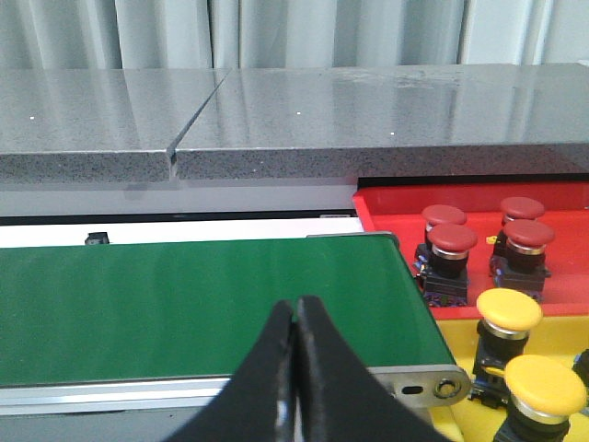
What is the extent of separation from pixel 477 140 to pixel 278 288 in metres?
0.342

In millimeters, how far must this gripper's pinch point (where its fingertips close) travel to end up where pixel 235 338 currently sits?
171

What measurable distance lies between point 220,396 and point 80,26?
117.6 cm

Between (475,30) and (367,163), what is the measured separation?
0.712 metres

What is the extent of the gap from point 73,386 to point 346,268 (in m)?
0.193

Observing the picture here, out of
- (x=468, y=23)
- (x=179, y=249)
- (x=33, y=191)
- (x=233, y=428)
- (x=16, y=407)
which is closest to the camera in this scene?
(x=233, y=428)

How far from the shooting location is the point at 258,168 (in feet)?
1.738

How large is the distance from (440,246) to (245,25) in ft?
2.678

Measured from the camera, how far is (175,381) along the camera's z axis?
24.8 centimetres

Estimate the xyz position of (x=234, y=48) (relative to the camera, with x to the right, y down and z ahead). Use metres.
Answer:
(-0.132, -0.370, 1.041)

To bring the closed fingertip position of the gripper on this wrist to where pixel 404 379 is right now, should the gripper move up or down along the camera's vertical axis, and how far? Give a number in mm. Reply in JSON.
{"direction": "down", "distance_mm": 61}

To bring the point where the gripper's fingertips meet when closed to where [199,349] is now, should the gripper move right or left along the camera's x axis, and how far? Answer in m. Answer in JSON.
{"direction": "left", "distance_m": 0.058}

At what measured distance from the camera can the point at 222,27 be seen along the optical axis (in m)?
1.012

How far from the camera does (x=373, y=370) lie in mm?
251

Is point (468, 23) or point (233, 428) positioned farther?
point (468, 23)

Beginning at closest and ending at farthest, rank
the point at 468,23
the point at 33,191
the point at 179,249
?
1. the point at 179,249
2. the point at 33,191
3. the point at 468,23

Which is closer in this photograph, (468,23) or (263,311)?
(263,311)

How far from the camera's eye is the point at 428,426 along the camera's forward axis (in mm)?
62

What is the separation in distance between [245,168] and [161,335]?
11.05 inches

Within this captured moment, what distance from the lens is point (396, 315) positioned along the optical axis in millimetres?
294

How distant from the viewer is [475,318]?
346 millimetres

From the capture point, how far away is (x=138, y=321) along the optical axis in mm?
291

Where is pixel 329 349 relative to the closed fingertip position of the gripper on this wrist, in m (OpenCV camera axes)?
(0.004, -0.006, -0.030)

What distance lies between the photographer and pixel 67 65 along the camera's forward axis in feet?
3.554

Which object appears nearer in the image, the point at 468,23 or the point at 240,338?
the point at 240,338

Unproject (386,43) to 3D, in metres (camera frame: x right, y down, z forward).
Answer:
(0.221, -0.390, 1.069)

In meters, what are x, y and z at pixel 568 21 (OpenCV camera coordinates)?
(0.625, -0.426, 1.031)
